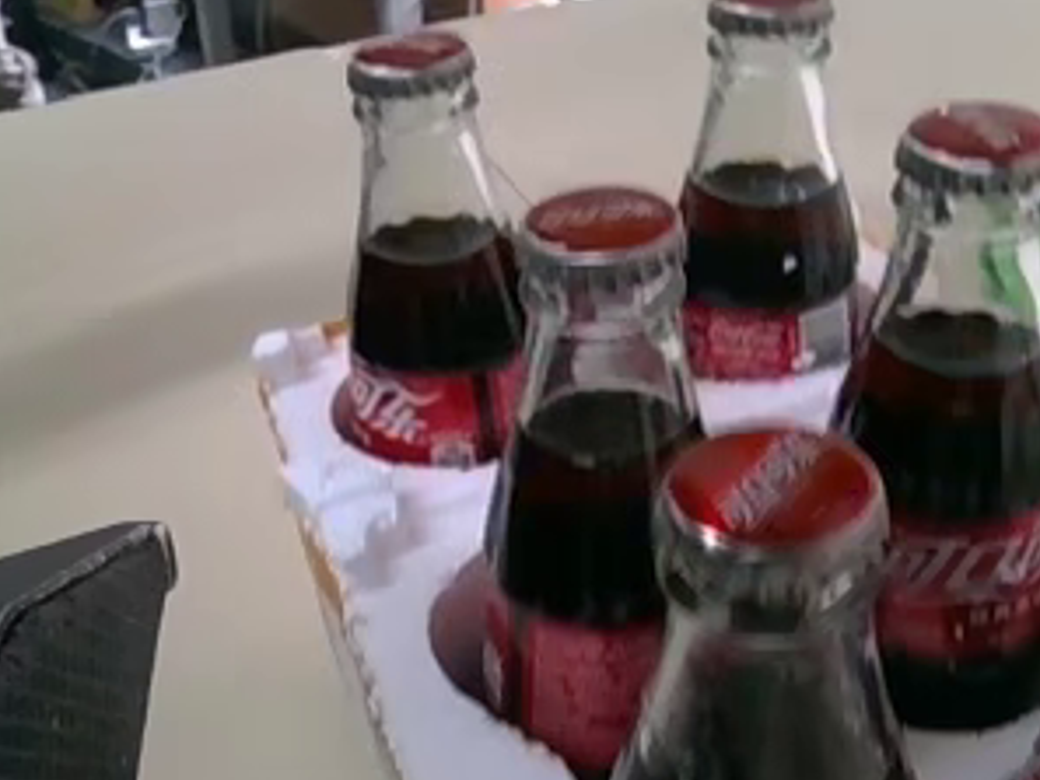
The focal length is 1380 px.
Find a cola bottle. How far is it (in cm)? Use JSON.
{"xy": [954, 400], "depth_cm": 25.2}
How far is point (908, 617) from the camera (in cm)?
26.5
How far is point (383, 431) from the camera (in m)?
0.34
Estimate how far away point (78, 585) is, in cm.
8.6
